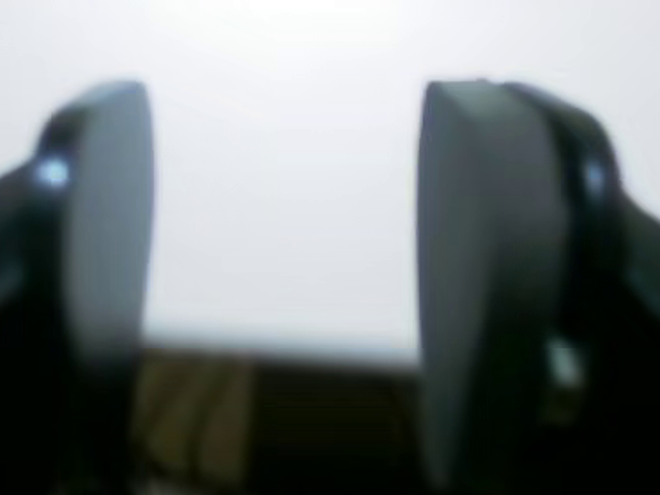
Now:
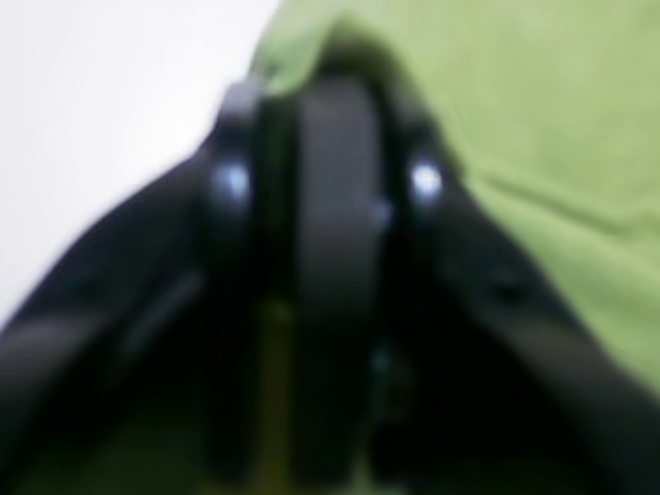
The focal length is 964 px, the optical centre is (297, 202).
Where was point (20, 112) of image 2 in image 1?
out of view
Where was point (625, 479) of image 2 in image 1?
on the gripper
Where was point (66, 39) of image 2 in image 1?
out of view
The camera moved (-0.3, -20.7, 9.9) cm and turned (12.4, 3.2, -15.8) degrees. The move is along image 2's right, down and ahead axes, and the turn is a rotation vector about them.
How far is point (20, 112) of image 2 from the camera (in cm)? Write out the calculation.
In image 1: out of view, so can't triangulate
Depth: about 19.6 cm
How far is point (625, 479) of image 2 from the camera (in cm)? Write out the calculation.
In image 1: it moves with the camera, so can't triangulate
Depth: about 6.5 cm
